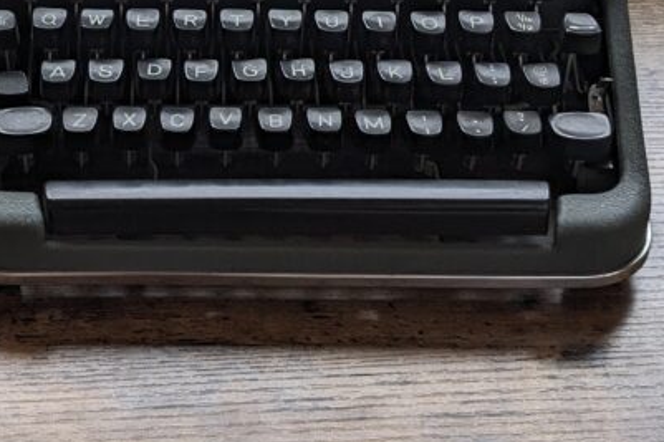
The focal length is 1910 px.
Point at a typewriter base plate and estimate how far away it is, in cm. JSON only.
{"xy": [287, 275], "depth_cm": 75.9}
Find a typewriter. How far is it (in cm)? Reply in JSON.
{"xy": [283, 19], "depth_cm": 78.2}
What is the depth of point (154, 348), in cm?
74.2
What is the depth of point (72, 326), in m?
0.752
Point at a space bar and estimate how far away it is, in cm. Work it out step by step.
Position in the image: (295, 206)
Endpoints: (48, 206), (547, 206)
Size in the image = 547 − 48 = 499 px
True size ≈ 19.7 cm
Depth = focal length × true size / size in the image = 1910 × 19.7 / 499 = 75.4 cm
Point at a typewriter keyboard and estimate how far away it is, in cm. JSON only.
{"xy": [293, 91], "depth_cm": 79.1}
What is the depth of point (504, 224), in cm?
75.4
